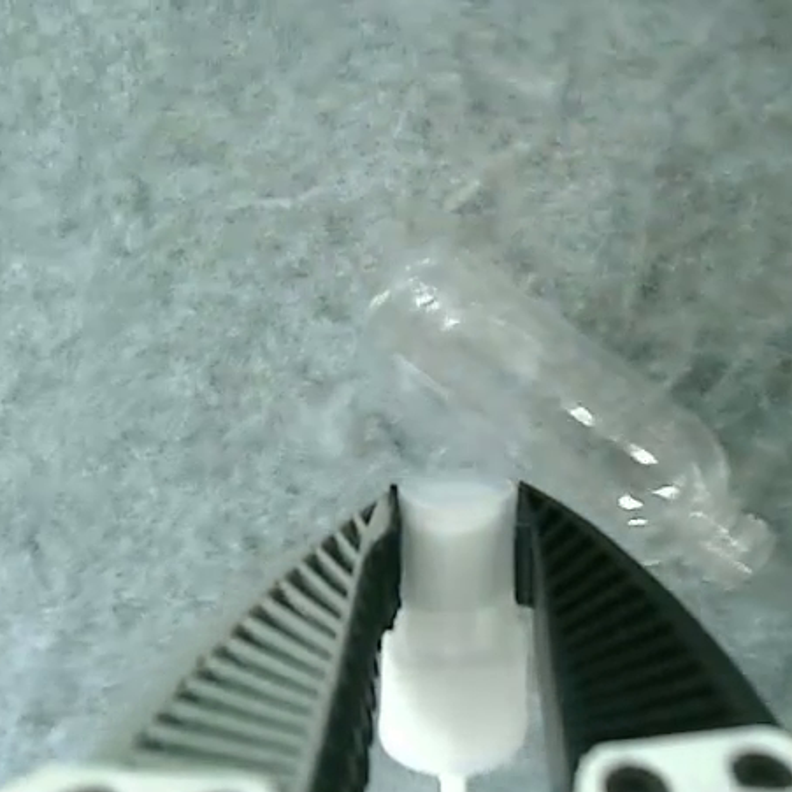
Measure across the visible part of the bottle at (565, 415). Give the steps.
True span: about 12.6 cm
Edges: (386, 284), (764, 561)
Span in pixels = sqrt((764 - 386)^2 + (561 - 284)^2) = 469 px
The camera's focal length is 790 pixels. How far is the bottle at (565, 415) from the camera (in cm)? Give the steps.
Distance from the camera = focal length * true span / span in pixels = 790 * 12.6 / 469 = 21.2 cm
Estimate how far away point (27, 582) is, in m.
0.23
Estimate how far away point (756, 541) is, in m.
0.21
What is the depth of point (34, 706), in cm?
23.3
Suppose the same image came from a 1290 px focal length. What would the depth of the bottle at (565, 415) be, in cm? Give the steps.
Distance from the camera = focal length * true span / span in pixels = 1290 * 12.6 / 469 = 34.7 cm
